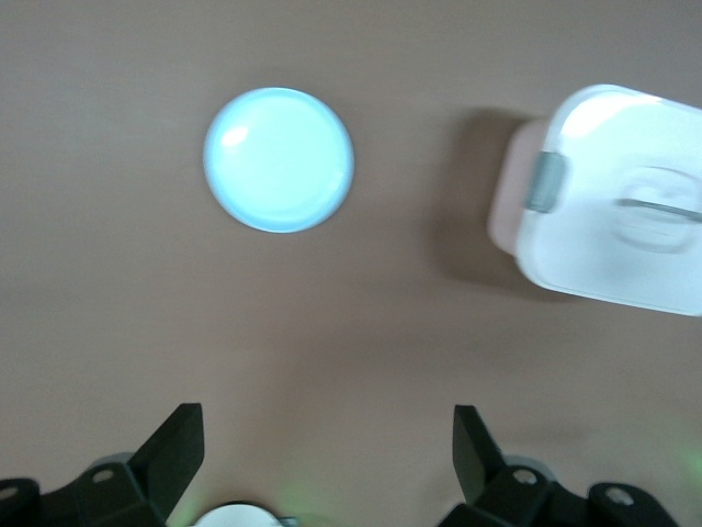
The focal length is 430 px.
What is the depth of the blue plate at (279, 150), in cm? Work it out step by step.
Physical size ≈ 19.4 cm
Opposite edges: (204, 160), (352, 160)
Size in pixels = 352 - 204 = 148 px
Depth = focal length · physical size / size in pixels = 430 · 19.4 / 148 = 56.4 cm
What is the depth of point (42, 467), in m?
0.63
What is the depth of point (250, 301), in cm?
61.7
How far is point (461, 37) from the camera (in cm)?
57.0
